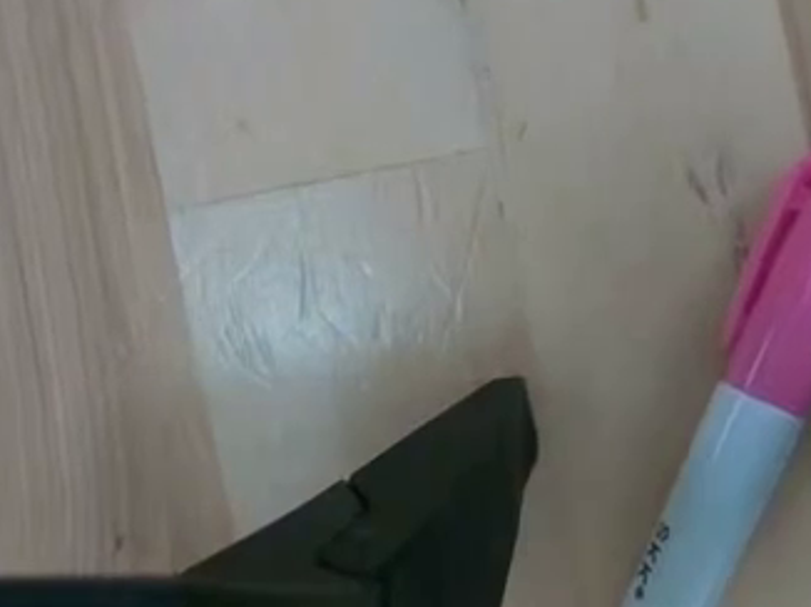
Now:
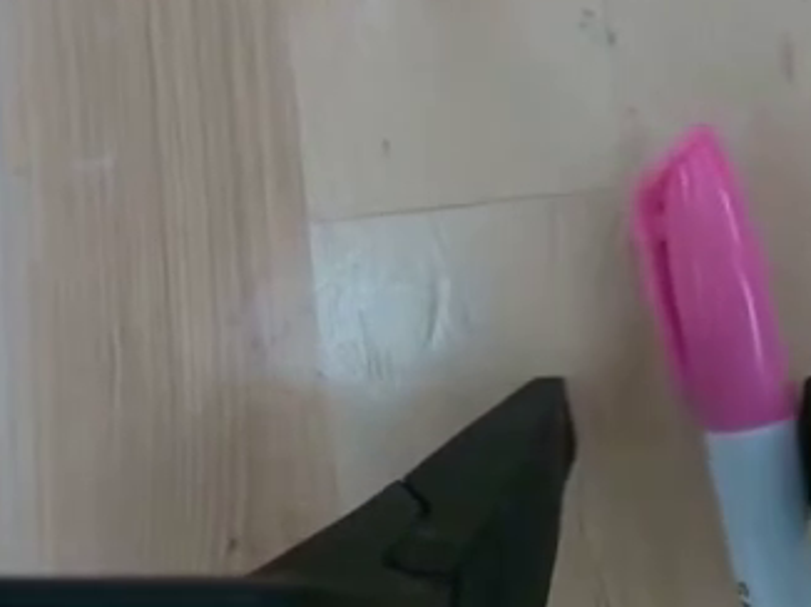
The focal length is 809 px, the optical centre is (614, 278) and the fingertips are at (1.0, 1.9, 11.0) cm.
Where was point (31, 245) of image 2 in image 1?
out of view
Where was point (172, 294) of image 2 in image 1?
[36, 301]
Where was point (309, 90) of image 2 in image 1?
[159, 81]
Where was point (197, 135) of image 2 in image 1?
[48, 137]
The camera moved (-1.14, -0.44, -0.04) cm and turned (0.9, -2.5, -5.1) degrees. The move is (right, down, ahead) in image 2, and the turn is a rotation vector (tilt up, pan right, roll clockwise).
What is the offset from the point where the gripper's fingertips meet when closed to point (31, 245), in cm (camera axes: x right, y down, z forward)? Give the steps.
In image 1: out of view, so can't triangulate
Estimated depth ≈ 10.1 cm
Right of the camera = (x - centre x) · depth / focal length = (31 - 614) · 10.1 / 809 = -7.3 cm
Down from the camera = (y - centre y) · depth / focal length = (245 - 278) · 10.1 / 809 = -0.4 cm
From the fingertips = (right, down, depth) - fingertips = (-7.3, -0.4, 10.1) - (1.0, 1.9, 11.0) = (-8.3, -2.3, -0.9) cm
Is that point where the fingertips would close? no
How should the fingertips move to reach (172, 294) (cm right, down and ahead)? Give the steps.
In image 1: (36, 301)
Lens distortion: small
Corrected for the turn = (36, 301) rotated by (-0.9, 2.5, 5.1) degrees = (87, 264)
Disparity in x = 87 - 172 = -85 px
Pixels from centre = 87 - 614 = -527 px
Depth = (focal length · move right - pixels from centre · move ahead) / disparity = (809 · (-1.14) - (-527) · (-0.04)) / (-85) = (-922.26 - 21.08) / (-85) = -943.34 / (-85) = 11.1 cm
Right of the camera = (x - centre x) · depth / focal length = (172 - 614) · 11.1 / 809 = -6.1 cm
Down from the camera = (y - centre y) · depth / focal length = (294 - 278) · 11.1 / 809 = 0.2 cm
From the fingertips = (right, down, depth) - fingertips = (-6.1, 0.2, 11.1) - (1.0, 1.9, 11.0) = (-7.1, -1.7, 0.1) cm
Is that point where the fingertips would close? no
